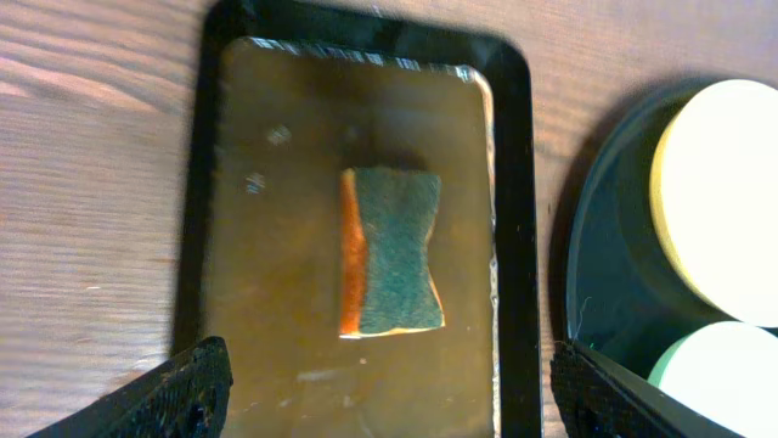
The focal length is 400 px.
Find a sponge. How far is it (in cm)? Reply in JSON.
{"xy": [390, 196], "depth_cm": 21.5}
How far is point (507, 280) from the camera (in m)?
0.240
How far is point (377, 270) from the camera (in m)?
0.208
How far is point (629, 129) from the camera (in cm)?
28.5
